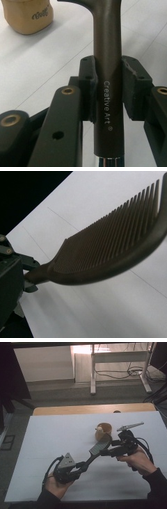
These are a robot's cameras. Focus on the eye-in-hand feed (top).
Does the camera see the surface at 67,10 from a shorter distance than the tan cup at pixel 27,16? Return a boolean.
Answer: False
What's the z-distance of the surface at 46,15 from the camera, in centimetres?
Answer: 27.7
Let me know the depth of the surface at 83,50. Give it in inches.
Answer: 10.5
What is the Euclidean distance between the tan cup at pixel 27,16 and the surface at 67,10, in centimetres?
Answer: 11.0
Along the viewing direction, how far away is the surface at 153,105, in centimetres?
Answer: 7.2
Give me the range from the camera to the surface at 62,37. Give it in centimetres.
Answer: 28.5
